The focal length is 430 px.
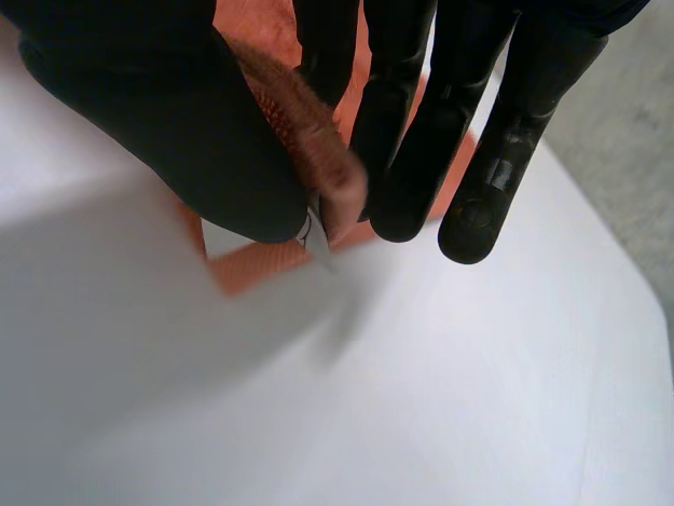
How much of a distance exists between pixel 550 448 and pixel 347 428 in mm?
141

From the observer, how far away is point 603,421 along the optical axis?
0.30 meters

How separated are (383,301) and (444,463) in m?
0.08

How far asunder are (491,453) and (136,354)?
0.574ft

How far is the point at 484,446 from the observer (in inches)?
8.40

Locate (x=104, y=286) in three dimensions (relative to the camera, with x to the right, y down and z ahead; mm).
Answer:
(-81, 12, 147)

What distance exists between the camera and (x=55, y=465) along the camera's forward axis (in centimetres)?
12.0

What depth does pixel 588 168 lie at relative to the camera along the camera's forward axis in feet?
1.91

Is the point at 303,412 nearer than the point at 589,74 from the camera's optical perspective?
Yes

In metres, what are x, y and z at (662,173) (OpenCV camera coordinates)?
(0.416, -0.102, 0.538)

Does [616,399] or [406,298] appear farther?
[616,399]

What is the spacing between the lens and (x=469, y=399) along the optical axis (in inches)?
8.87

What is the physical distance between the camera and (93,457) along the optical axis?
0.13 m

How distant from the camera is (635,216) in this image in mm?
572

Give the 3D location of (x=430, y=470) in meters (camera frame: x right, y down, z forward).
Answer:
(0.042, 0.097, 0.189)

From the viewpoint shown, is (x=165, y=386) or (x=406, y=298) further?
(x=406, y=298)

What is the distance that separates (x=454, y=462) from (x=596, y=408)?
0.550ft

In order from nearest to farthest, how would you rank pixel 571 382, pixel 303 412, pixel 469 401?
pixel 303 412
pixel 469 401
pixel 571 382

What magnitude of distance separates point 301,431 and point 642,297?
538 millimetres

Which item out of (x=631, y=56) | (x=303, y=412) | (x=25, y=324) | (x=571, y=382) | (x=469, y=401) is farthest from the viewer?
(x=631, y=56)

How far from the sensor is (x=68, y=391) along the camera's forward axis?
0.13m

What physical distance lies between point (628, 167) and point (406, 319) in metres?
0.50

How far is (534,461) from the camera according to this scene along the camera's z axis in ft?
0.76
